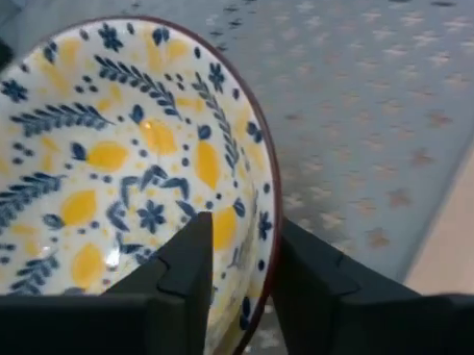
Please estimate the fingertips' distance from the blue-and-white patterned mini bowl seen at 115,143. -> 96 mm.
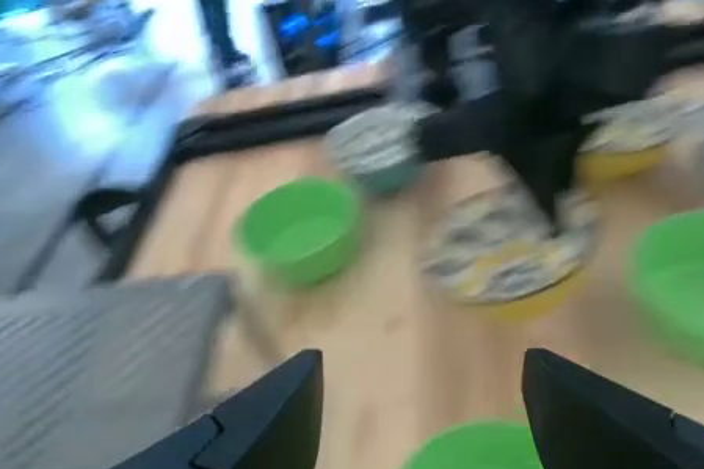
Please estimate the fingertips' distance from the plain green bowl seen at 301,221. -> 444 mm.
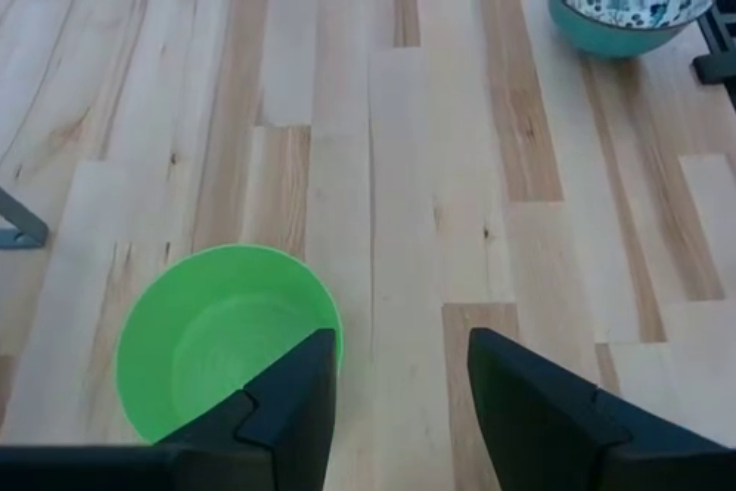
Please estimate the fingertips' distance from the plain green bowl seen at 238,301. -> 211 mm.
